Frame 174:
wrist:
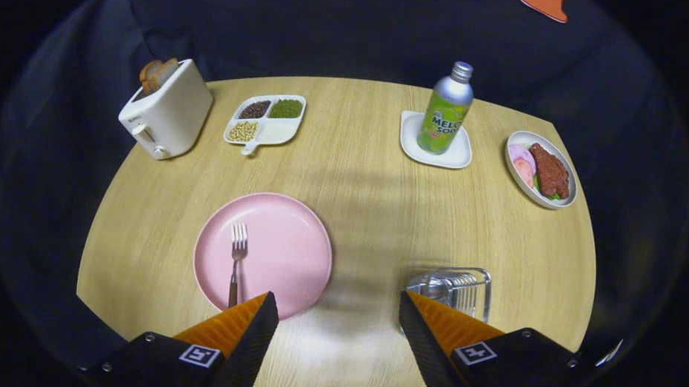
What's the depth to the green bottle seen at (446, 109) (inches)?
11.9
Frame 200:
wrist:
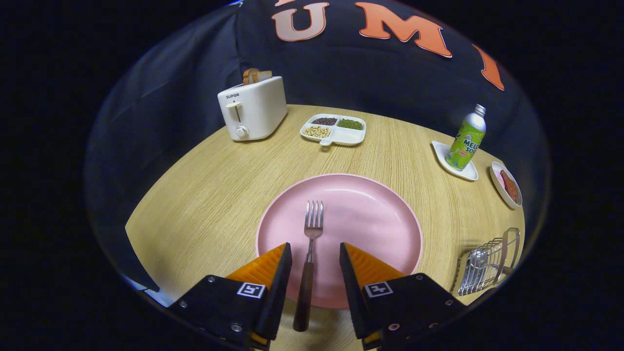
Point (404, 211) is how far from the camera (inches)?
7.4
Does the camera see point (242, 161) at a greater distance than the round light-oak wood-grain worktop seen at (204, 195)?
Yes.
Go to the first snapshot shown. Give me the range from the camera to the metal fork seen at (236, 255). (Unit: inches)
12.0
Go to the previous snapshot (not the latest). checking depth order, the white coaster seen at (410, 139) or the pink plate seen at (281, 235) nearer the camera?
pink plate
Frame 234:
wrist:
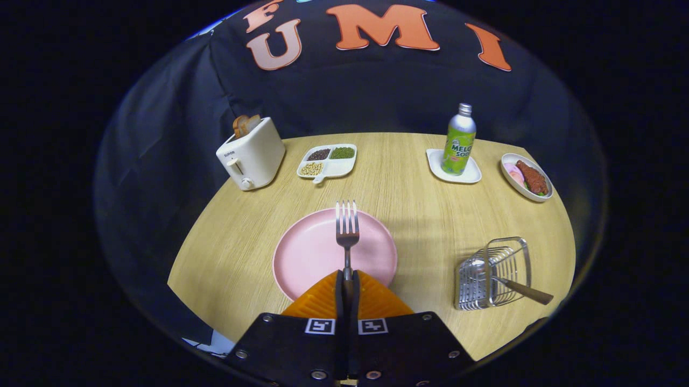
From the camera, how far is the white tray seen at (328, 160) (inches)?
17.9
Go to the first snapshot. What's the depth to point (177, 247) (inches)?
12.3
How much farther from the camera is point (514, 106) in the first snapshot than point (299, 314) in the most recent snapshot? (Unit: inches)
18.7
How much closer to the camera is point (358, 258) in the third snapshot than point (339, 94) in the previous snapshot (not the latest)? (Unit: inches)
12.1
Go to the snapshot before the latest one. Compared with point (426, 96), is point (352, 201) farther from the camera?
No.
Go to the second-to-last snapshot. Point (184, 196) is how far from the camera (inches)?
9.3
